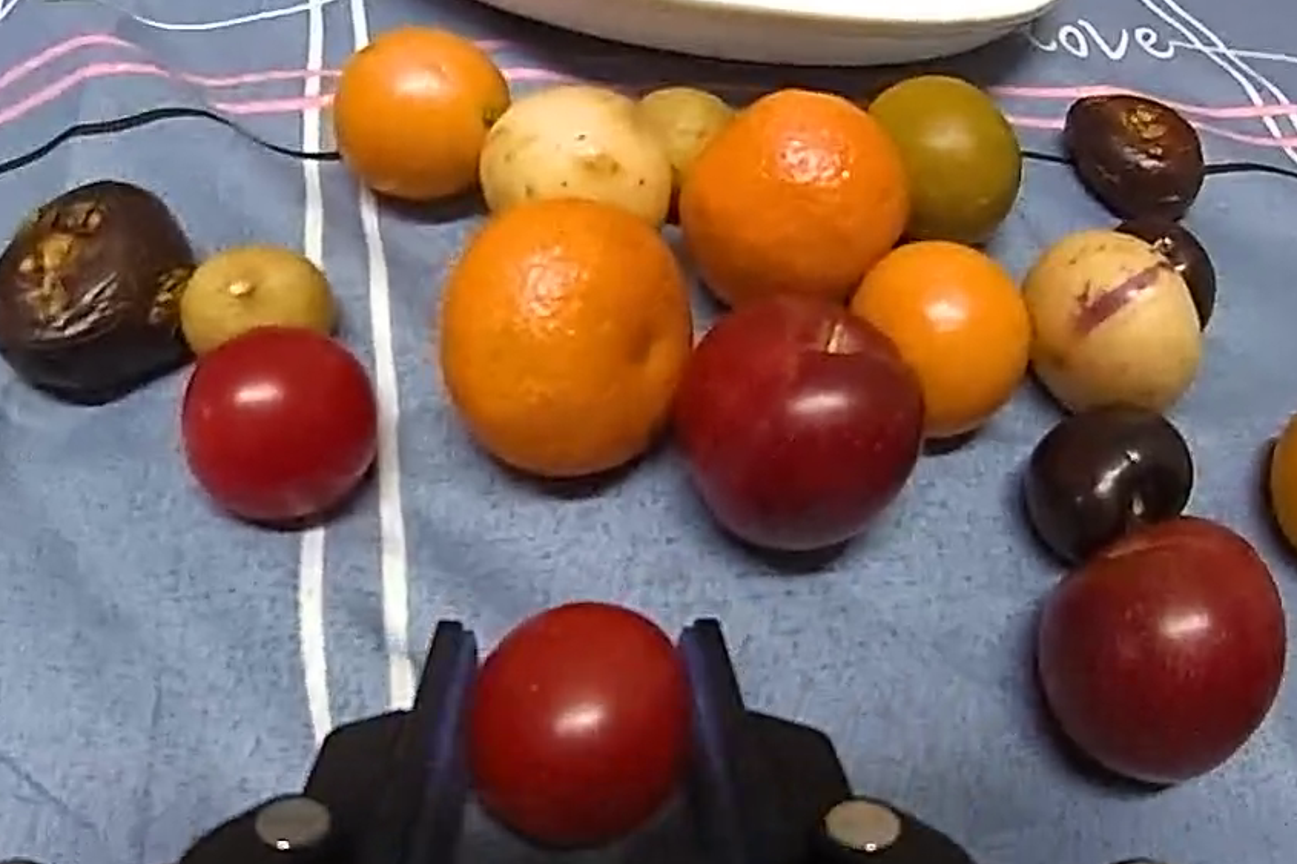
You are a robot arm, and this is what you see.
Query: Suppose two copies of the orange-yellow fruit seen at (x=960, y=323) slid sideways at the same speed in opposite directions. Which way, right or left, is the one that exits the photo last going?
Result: left
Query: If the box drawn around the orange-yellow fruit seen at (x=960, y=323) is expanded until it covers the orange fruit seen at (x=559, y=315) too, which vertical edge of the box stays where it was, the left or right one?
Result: right
